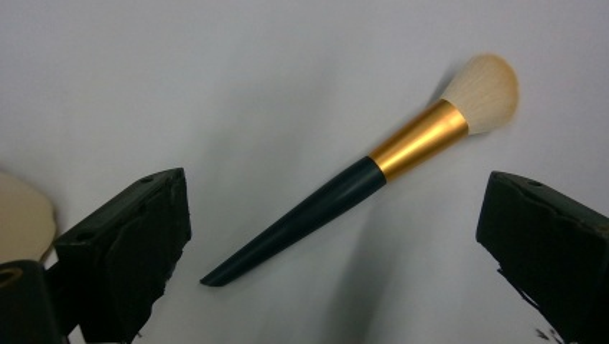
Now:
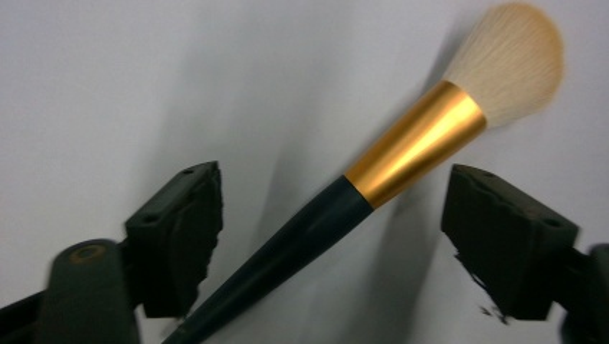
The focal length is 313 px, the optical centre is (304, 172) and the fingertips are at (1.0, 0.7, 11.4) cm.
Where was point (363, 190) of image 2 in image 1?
[380, 166]
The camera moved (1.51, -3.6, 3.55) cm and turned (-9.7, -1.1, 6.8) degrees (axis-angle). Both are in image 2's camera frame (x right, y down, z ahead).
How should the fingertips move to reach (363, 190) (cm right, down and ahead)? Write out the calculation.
Match in image 1: (380, 166)
Lens distortion: small
With the camera's turn undone = (380, 166) rotated by (9.7, 1.1, -6.8) degrees = (384, 103)
Shift in y = 103 - 190 = -87 px
Pixels from centre = 103 - 172 = -69 px
Depth = (focal length * move down - pixels from centre * move ahead) / shift = (313 * (-3.6) - (-69) * 3.55) / (-87) = (-1126.8 - (-244.95)) / (-87) = -881.85 / (-87) = 10.1 cm
Right of the camera = (x - centre x) * depth / focal length = (363 - 304) * 10.1 / 313 = 1.9 cm
Down from the camera = (y - centre y) * depth / focal length = (190 - 172) * 10.1 / 313 = 0.6 cm
Offset = (right, down, depth) - fingertips = (1.9, 0.6, 10.1) - (1.0, 0.7, 11.4) = (0.9, -0.1, -1.3) cm
Would closing now pinch that exact spot? yes
